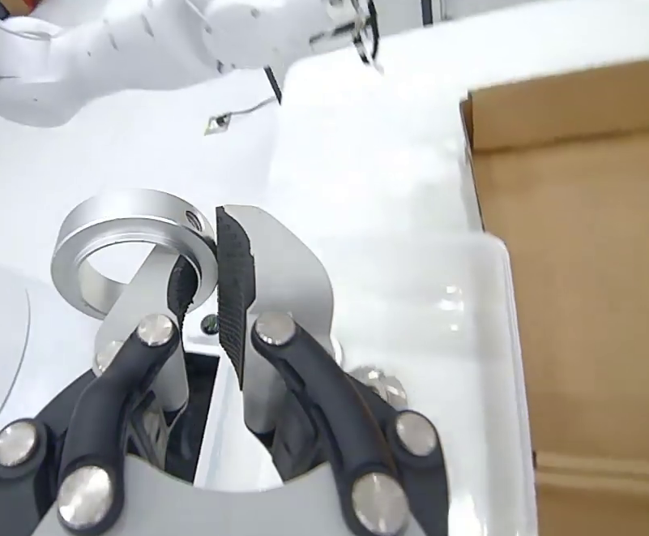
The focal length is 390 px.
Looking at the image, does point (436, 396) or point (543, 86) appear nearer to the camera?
point (436, 396)

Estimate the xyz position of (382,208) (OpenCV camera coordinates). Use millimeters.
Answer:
(57, -64, 438)

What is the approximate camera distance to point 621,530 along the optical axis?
0.284 meters

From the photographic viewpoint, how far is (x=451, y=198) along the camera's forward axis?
42.1 cm

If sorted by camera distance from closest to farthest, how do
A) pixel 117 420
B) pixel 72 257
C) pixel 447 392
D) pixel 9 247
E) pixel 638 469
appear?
pixel 117 420 → pixel 72 257 → pixel 638 469 → pixel 447 392 → pixel 9 247

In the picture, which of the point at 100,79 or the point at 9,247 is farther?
the point at 9,247

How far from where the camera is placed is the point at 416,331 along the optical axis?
0.371 metres

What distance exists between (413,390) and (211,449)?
0.172 meters

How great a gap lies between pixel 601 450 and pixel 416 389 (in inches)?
4.94

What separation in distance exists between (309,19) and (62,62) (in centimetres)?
27.6

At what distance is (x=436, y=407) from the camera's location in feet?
1.112

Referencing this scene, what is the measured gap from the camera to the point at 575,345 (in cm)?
33.6

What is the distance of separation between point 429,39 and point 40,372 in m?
0.606

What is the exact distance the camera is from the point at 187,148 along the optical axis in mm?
1687

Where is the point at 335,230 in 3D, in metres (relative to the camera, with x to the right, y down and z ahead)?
(0.006, -0.041, 0.441)

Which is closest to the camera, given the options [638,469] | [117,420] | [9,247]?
[117,420]

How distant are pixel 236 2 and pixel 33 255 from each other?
1845 mm

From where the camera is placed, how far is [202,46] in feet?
1.074

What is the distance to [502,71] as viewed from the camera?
47.6 centimetres

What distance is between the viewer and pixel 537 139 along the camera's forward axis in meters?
0.415

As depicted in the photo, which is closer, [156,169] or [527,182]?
[527,182]

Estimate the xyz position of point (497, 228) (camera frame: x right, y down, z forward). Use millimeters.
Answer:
(155, -37, 392)

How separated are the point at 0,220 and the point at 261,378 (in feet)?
8.341
